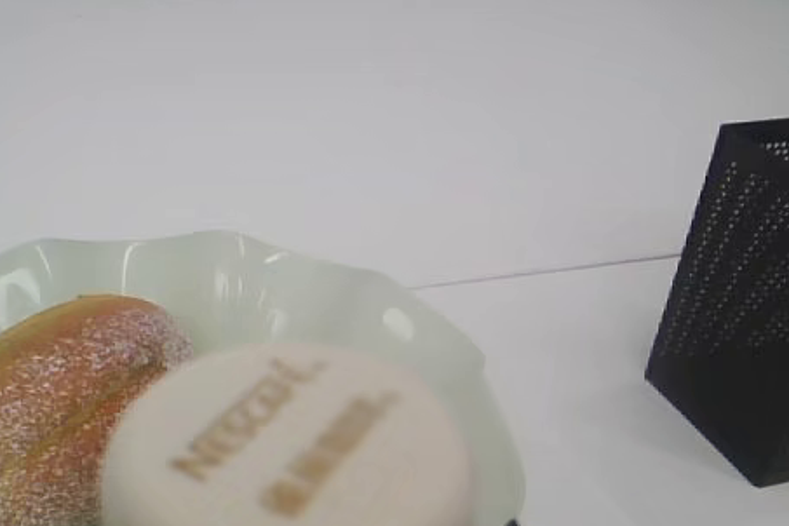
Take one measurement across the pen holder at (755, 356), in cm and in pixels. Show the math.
Real size ≈ 12.8 cm
Opposite edges: (754, 122), (754, 485)
Apparent size = 485 - 122 = 363 px
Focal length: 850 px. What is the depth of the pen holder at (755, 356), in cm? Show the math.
Depth = focal length × real size / apparent size = 850 × 12.8 / 363 = 30.0 cm
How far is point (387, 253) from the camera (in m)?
0.445
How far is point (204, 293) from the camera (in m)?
0.335
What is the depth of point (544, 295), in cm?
41.4
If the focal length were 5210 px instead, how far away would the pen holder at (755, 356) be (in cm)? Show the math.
Depth = focal length × real size / apparent size = 5210 × 12.8 / 363 = 183.7 cm
